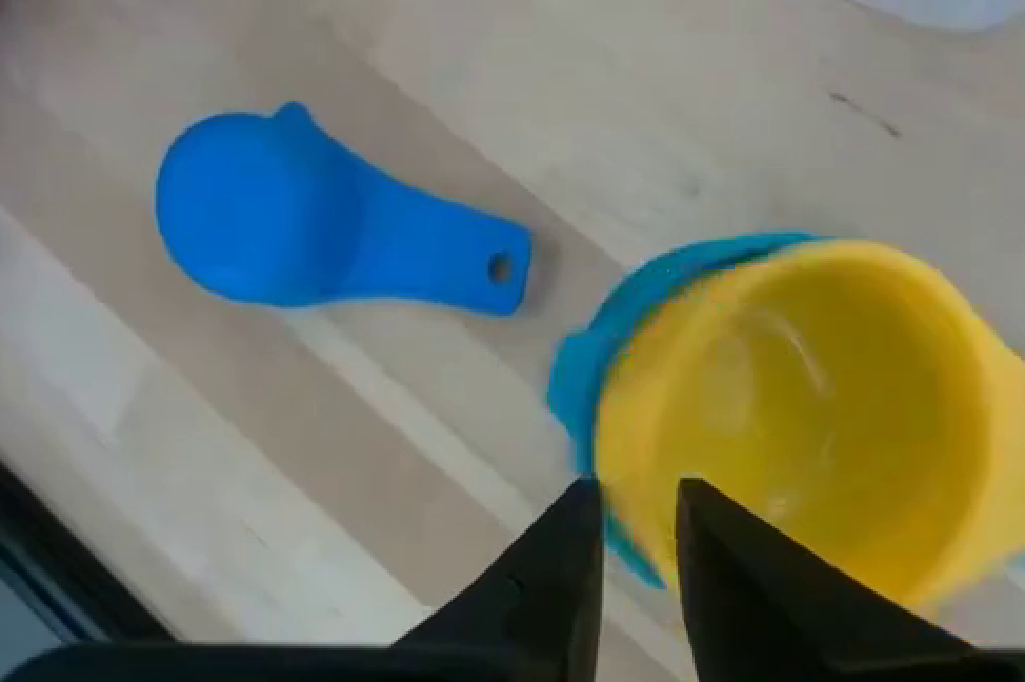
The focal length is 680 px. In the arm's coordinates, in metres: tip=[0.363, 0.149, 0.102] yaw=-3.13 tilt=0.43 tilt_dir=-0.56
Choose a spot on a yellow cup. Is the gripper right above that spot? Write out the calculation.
Yellow cup: at (819, 411)
Where the gripper would land: (732, 410)
Gap right in the picture ≈ 0.026 m
Gap up in the picture ≈ 0.009 m
Picture right, in the arm's axes = (cos(yaw), sin(yaw)) = (cos(-3.13), sin(-3.13)) = (-1.000, -0.012)
Picture up, in the arm's axes = (-sin(yaw), cos(yaw)) = (0.012, -1.000)
Move = gap right × picture right + gap up × picture up = 0.026 × (-1.000, -0.012) + 0.009 × (0.012, -1.000) = (-0.026, -0.009) m
Goal = tip + move = (0.363, 0.149) + (-0.026, -0.009) = (0.337, 0.140) m
Distance to move = √((-0.026)² + (-0.009)²) = 0.028 m
Lined up (within 0.02 m)? 0.028 ≥ 0.02, so no
